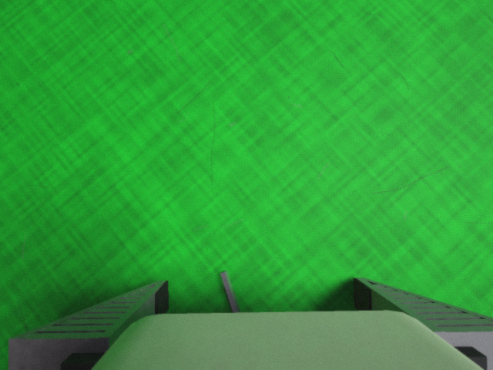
(1) Which direction along the image's vertical axis must the gripper shift to point at point (27, 14)?
[A] down [B] up
Solution: B
(2) Verify: TCP axis passes within 2 in of point (80, 218).
[A] Yes [B] No
Solution: B
(3) In the wrist image, what vertical offset does point (425, 38) have from the end effector's pointing axis?
[A] 5.8 in down [B] 5.8 in up
Solution: B
(4) Horizontal and vertical move so the jaws point at the driver bit seen at (229, 291)?
Solution: 0.7 in to the left, 0.0 in up
(5) Say whether point (425, 38) is left of the gripper.
[A] No [B] Yes
Solution: A
